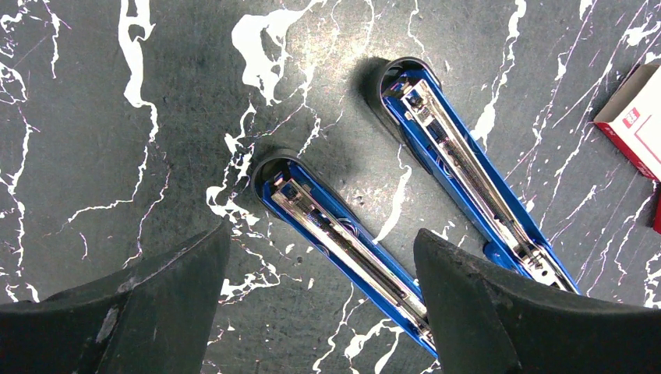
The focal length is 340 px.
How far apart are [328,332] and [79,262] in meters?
0.15

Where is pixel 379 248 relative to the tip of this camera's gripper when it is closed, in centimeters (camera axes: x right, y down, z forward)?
(3.2, 1.3, 3.1)

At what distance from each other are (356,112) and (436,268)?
90 mm

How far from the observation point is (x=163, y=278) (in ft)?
0.29

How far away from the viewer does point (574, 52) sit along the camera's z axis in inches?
7.19

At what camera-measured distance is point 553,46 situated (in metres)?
0.18

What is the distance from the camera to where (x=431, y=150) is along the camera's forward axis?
0.566 feet

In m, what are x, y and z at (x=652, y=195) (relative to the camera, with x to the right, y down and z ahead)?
(0.228, 0.004, 0.231)

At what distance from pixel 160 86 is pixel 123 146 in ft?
0.11

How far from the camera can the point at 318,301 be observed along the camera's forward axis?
0.21 meters

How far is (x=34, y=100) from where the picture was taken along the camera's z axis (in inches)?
5.69

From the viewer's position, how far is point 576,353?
55 millimetres

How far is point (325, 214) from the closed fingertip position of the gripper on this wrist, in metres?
0.02

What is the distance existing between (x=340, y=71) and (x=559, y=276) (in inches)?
7.14

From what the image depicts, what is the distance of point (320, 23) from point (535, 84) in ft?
0.41

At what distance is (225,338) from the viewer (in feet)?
0.68

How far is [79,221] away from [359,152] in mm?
147

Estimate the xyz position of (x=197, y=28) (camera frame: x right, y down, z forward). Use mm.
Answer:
(-55, -71, 146)

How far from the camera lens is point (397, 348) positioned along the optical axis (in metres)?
0.24

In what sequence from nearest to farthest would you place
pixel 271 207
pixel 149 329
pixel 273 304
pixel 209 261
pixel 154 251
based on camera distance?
pixel 149 329 → pixel 209 261 → pixel 271 207 → pixel 154 251 → pixel 273 304

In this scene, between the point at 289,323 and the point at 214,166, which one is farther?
the point at 289,323

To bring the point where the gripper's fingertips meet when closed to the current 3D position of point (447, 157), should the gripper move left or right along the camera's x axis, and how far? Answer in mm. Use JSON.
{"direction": "right", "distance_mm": 63}

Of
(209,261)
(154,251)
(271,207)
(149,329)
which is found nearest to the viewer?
(149,329)

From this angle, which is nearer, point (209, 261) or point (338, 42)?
point (209, 261)

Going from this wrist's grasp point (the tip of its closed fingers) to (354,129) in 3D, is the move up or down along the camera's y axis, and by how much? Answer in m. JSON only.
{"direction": "up", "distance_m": 0.049}

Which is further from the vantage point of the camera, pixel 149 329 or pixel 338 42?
pixel 338 42

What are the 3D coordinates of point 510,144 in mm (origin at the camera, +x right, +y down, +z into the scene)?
(109, -27, 196)
